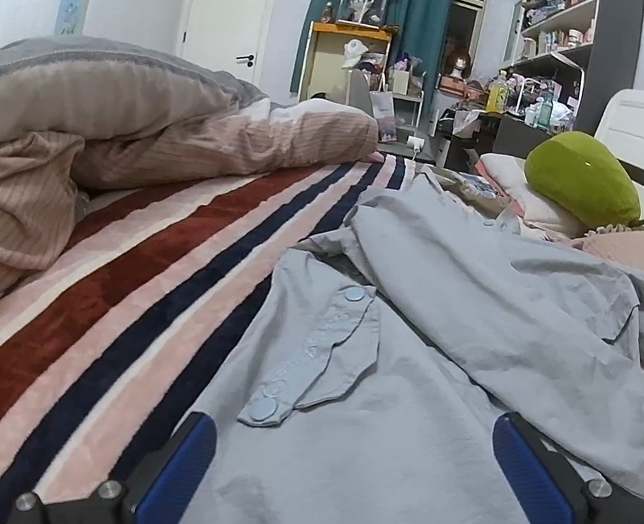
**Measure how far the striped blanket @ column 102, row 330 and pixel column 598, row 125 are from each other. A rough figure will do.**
173 centimetres

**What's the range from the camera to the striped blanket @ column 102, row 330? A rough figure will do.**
25 centimetres

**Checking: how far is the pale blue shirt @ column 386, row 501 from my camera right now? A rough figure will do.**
13 centimetres

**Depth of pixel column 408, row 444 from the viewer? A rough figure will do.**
16 centimetres

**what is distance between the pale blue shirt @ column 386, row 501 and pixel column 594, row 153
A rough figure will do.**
92 centimetres

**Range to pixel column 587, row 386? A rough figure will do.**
20 centimetres

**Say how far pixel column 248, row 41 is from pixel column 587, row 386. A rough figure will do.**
334 centimetres

